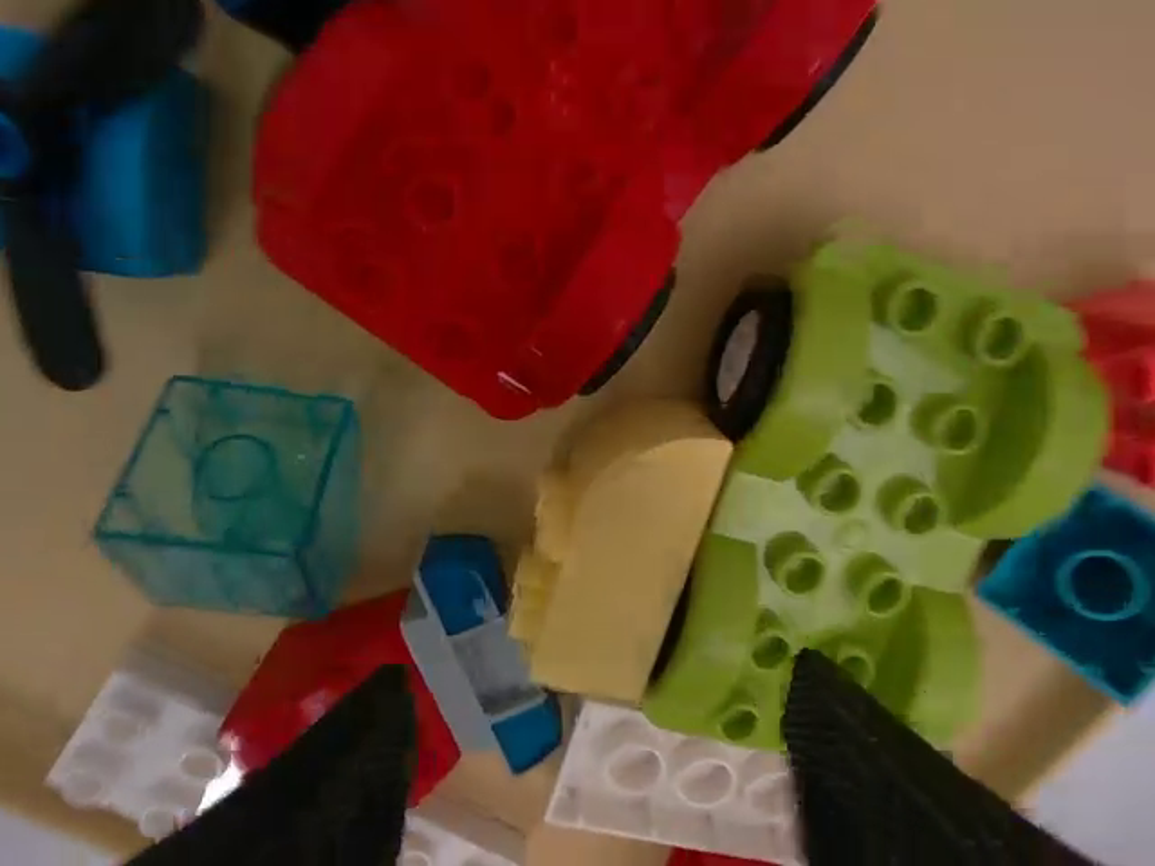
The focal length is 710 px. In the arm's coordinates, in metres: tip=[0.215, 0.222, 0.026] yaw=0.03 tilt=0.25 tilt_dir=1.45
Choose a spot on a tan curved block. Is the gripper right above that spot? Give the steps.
Tan curved block: pixel (636, 552)
Spot straight below the gripper: (590, 617)
Offset right in the picture ≈ 0.007 m
Offset up in the picture ≈ 0.012 m
Picture right, in the arm's axes = (cos(yaw), sin(yaw)) = (cos(0.03), sin(0.03)) = (1.000, 0.030)
Picture up, in the arm's axes = (-sin(yaw), cos(yaw)) = (-0.030, 1.000)
Move = offset right * picture right + offset up * picture up = 0.007 * (1.000, 0.030) + 0.012 * (-0.030, 1.000) = (0.007, 0.012) m
Target = tip + move = (0.215, 0.222) + (0.007, 0.012) = (0.222, 0.234) m
Length of the move = sqrt(0.007^2 + 0.012^2) = 0.014 m
Lined up (within 0.02 m)? 0.014 < 0.02, so yes
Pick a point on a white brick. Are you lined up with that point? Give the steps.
White brick: pixel (670, 780)
Spot straight below the gripper: (590, 617)
Offset right in the picture ≈ 0.017 m
Offset up in the picture ≈ -0.046 m
Picture right, in the arm's axes = (cos(yaw), sin(yaw)) = (cos(0.03), sin(0.03)) = (1.000, 0.030)
Picture up, in the arm's axes = (-sin(yaw), cos(yaw)) = (-0.030, 1.000)
Move = offset right * picture right + offset up * picture up = 0.017 * (1.000, 0.030) + (-0.046) * (-0.030, 1.000) = (0.018, -0.045) m
Target = tip + move = (0.215, 0.222) + (0.018, -0.045) = (0.233, 0.177) m
Length of the move = sqrt(0.018^2 + (-0.045)^2) = 0.048 m
Lined up (within 0.02 m)? 0.048 >= 0.02, so no
